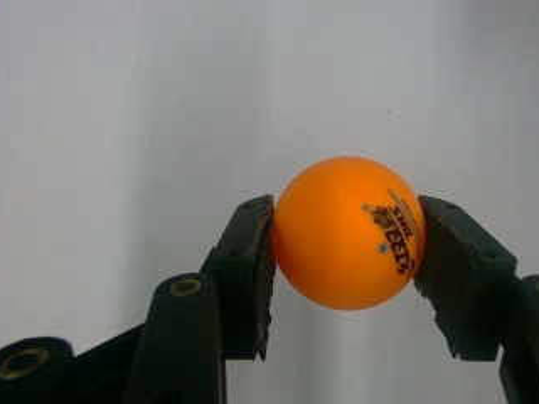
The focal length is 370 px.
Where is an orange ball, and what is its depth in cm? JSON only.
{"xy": [349, 221], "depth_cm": 7.0}
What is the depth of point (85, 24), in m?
0.21
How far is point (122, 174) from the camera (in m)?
0.20
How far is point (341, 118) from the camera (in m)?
0.19
